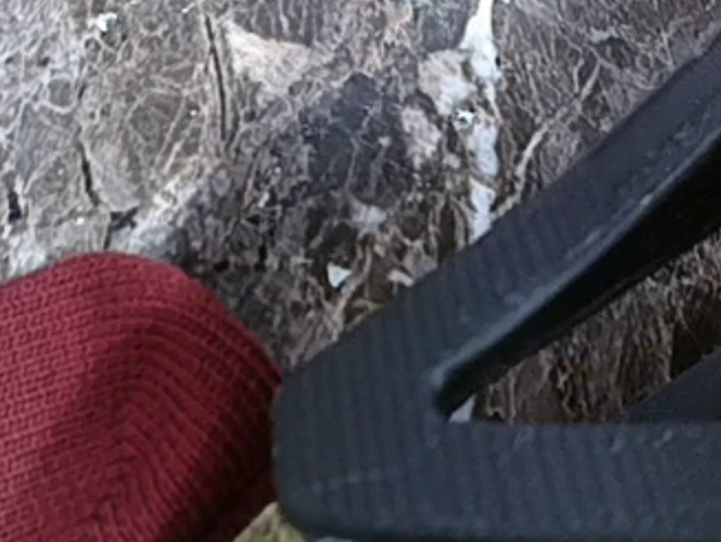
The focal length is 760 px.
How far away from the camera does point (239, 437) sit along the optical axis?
0.091 metres

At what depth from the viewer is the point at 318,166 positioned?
0.119 meters

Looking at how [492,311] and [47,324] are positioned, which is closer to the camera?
[492,311]

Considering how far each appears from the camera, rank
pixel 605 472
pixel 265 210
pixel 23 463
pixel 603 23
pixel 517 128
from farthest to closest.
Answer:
pixel 603 23 > pixel 517 128 > pixel 265 210 > pixel 23 463 > pixel 605 472

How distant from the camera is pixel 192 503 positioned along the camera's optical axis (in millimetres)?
88

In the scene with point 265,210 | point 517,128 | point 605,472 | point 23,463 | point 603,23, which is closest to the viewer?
point 605,472

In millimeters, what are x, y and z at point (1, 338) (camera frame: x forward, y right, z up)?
(87, -45, -8)

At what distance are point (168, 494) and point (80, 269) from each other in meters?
0.031

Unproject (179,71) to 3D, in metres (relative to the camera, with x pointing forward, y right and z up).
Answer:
(0.111, -0.027, 0.031)

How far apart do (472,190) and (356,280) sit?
1.19 inches

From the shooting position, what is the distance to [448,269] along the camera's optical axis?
0.221ft

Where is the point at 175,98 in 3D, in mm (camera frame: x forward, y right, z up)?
(110, -27, 26)

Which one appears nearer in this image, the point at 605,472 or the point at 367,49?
the point at 605,472

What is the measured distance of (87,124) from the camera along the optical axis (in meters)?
0.102

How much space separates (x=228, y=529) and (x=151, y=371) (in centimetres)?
2.2

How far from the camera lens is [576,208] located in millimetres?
64

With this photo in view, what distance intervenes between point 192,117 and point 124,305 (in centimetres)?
3.3

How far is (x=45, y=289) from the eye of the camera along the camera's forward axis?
0.298 ft

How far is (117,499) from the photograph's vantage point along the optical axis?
0.284 ft

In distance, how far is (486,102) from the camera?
0.459 feet

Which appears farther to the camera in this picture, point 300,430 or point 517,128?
point 517,128

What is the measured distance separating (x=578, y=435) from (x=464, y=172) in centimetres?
8.5
